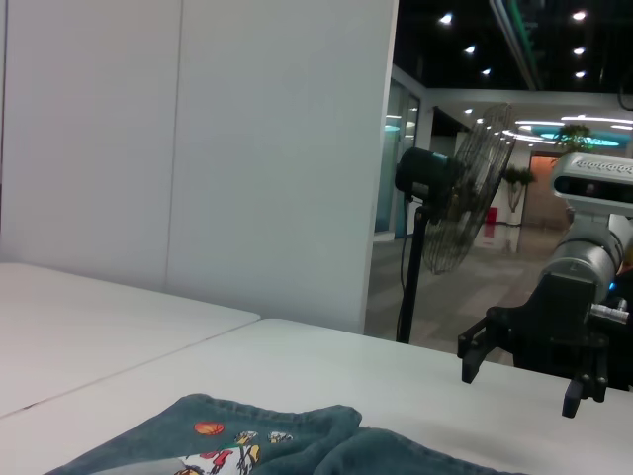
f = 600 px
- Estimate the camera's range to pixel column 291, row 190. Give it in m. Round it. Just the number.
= 1.04
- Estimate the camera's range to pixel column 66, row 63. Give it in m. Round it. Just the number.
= 1.19
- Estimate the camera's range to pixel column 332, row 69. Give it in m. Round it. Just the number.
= 1.00
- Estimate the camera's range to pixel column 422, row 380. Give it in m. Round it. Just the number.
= 0.75
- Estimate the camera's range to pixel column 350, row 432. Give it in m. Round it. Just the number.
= 0.51
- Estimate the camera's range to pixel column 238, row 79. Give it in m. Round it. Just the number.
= 1.06
